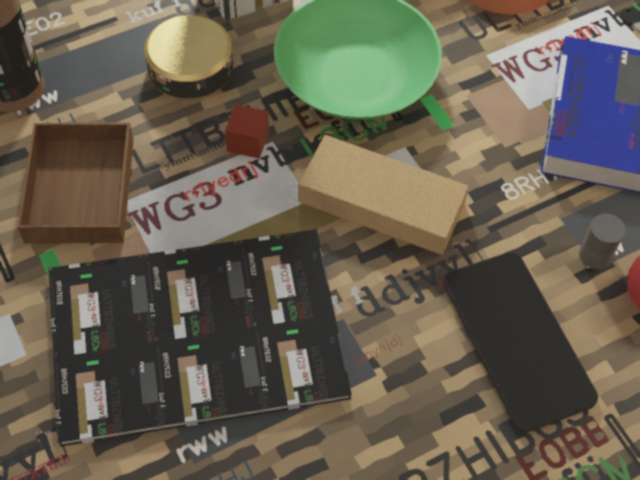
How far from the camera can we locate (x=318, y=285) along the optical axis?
0.91 metres

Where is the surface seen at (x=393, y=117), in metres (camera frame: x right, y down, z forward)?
(0.072, -0.119, 1.022)

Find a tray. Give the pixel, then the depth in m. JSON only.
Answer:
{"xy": [76, 183], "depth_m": 0.972}

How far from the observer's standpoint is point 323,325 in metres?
0.89

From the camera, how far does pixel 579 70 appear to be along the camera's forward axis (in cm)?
102.0

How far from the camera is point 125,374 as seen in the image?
0.86 m

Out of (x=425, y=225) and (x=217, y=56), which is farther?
(x=217, y=56)

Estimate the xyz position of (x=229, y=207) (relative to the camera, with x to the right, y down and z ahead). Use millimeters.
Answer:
(-83, -30, 964)

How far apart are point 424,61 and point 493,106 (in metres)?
0.08

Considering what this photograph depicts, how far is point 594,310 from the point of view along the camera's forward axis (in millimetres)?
914

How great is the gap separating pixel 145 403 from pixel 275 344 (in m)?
0.12

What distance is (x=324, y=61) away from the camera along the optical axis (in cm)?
105.3

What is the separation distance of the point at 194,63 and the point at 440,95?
9.57 inches

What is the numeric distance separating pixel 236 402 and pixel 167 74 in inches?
13.22

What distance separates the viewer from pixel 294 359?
0.87 metres

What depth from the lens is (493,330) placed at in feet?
2.93

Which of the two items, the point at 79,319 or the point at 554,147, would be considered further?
the point at 554,147

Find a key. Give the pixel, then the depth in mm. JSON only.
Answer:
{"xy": [631, 17], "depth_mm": 1092}

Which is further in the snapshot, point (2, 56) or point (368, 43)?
point (368, 43)
